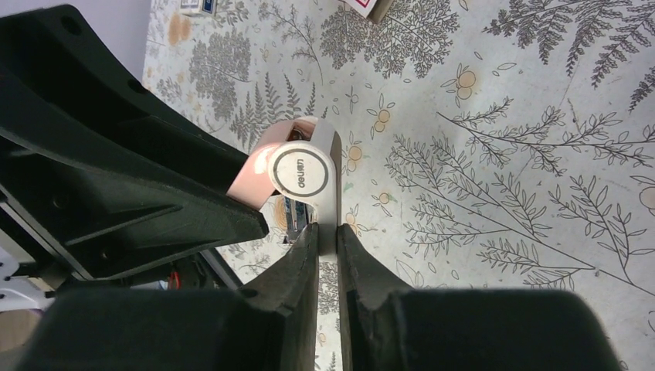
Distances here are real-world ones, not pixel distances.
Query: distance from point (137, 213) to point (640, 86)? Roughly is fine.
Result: about 22 cm
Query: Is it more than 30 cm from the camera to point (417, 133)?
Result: no
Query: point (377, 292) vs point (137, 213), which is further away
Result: point (137, 213)
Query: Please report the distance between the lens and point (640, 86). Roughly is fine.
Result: about 15 cm
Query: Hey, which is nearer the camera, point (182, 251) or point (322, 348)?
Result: point (182, 251)
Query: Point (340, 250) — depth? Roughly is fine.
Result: about 12 cm
